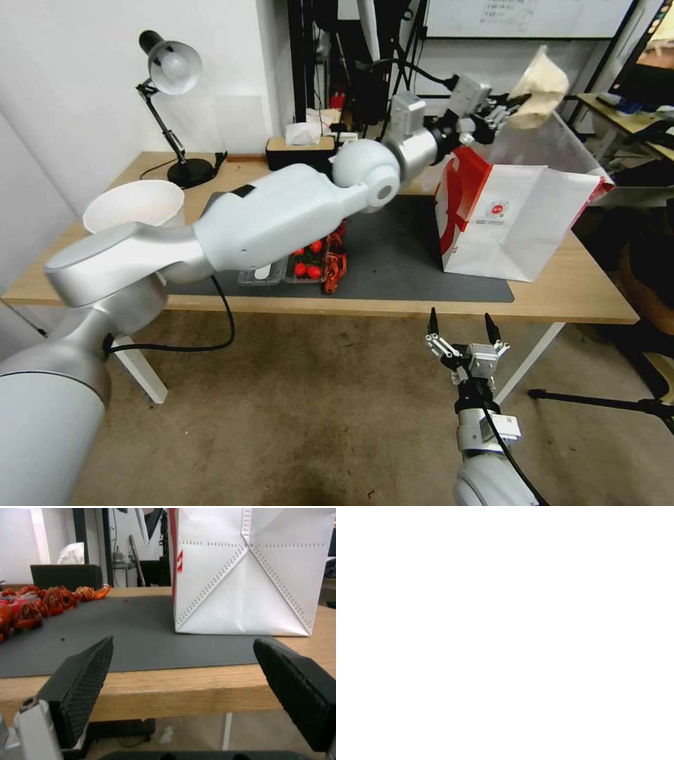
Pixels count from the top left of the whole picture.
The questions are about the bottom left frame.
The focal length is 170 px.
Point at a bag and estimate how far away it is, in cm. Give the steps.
Position in the image: (245, 578)
Endpoints: (175, 569), (323, 572)
Size in pixels = √((323 − 175)² + (572 − 569)²) = 148 px
Physical size ≈ 19.0 cm
Distance from the camera = focal length × physical size ÷ size in pixels = 170 × 19.0 ÷ 148 = 21.8 cm
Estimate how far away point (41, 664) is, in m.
0.189
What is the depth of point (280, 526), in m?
0.214
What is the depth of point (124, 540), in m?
2.647
